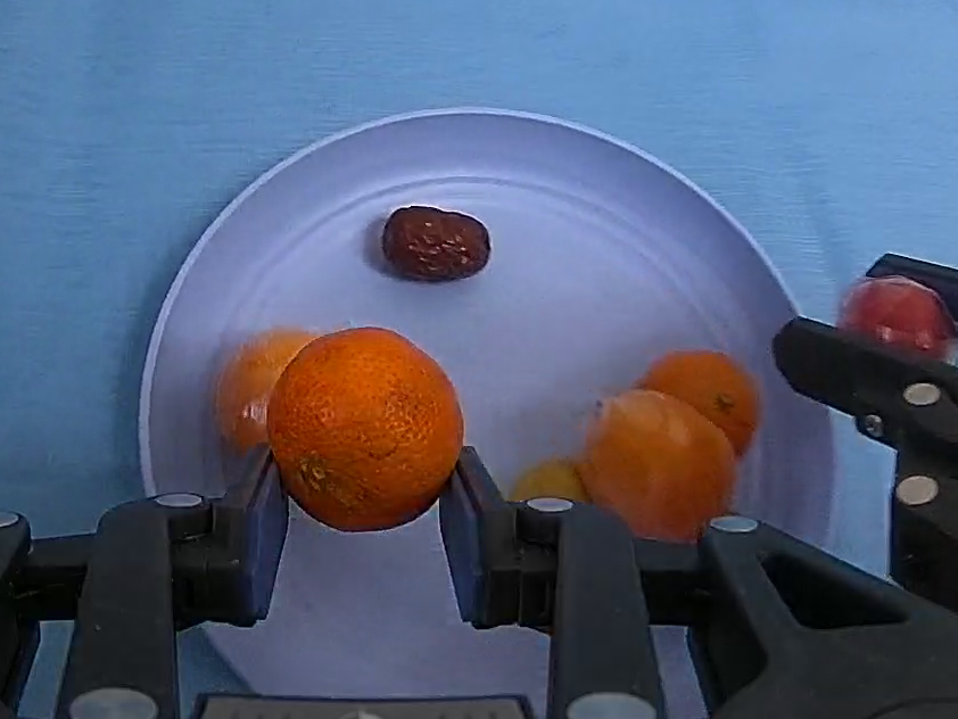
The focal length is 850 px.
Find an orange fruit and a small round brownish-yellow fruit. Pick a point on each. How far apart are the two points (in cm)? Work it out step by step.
Orange fruit: at (364, 421), depth: about 13.1 cm
Small round brownish-yellow fruit: at (244, 390), depth: about 20.8 cm
Gap in the image plane: about 3.1 cm
Depth gap = 20.8 - 13.1 = 7.7 cm
Straight-line distance = sqrt(gap in the image plane^2 + depth gap^2) = sqrt(3.1^2 + 7.7^2) = 8.3 cm
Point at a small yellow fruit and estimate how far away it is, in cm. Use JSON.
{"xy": [553, 477], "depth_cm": 21.2}
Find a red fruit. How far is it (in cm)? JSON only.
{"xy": [901, 313], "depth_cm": 16.2}
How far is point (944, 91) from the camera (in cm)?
33.2
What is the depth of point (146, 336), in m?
0.243
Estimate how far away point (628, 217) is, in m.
0.268
